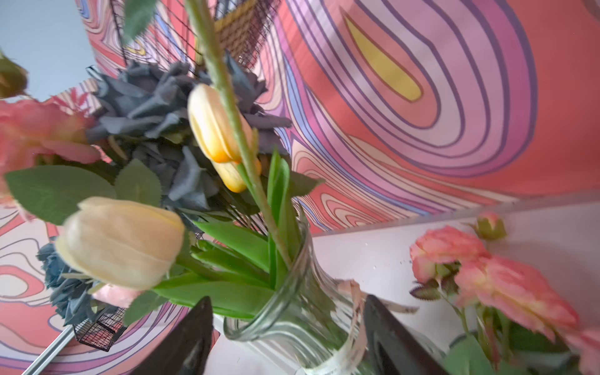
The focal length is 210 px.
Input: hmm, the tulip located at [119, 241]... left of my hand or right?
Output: Left.
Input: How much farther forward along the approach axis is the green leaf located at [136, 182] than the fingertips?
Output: ~7.8 cm.
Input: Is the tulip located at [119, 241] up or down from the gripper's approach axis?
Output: Up.
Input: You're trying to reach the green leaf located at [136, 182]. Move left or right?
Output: Left.
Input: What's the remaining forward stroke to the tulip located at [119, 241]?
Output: ~0.6 cm.
